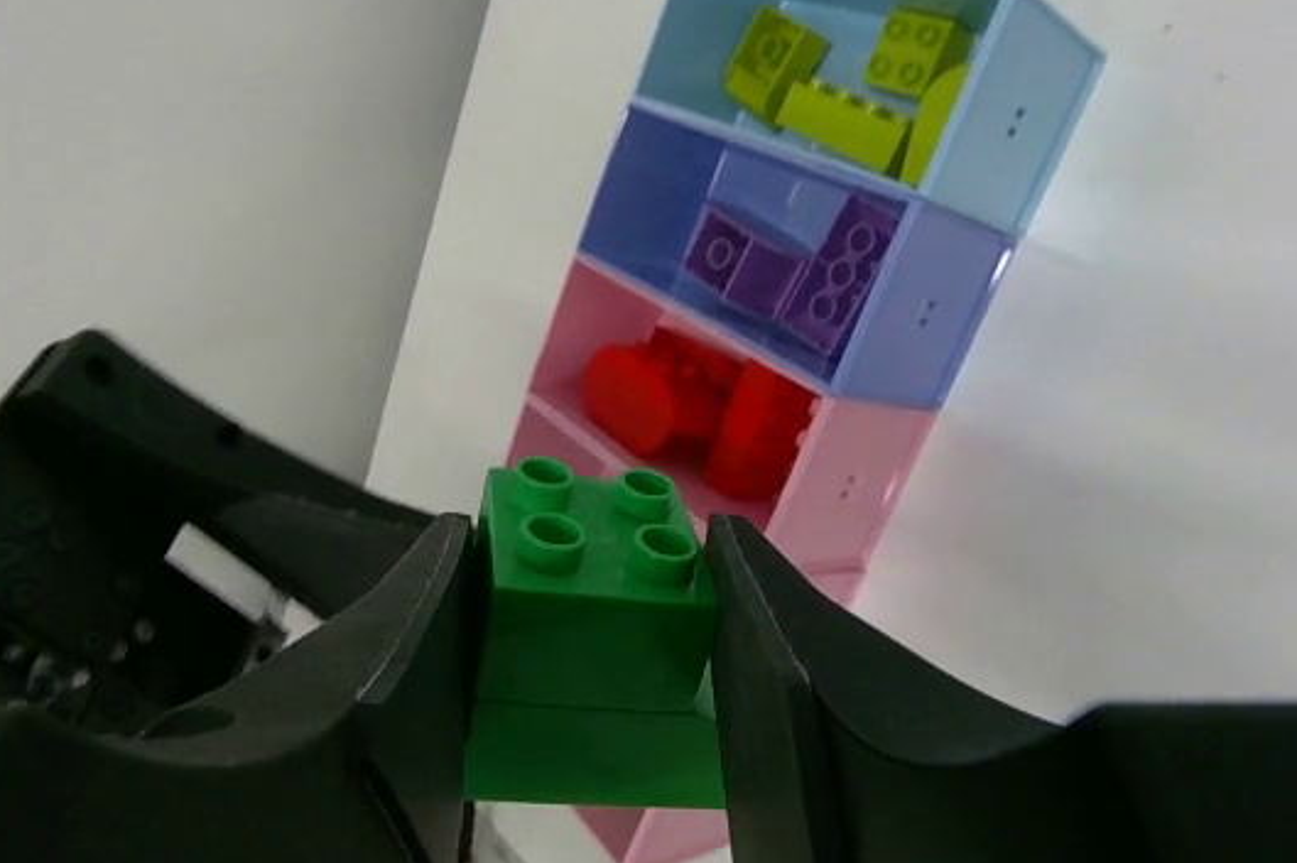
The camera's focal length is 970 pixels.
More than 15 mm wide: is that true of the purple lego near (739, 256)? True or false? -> true
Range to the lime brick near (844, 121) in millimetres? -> 398 mm
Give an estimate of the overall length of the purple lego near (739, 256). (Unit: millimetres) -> 50 mm
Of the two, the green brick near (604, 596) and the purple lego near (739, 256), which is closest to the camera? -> the green brick
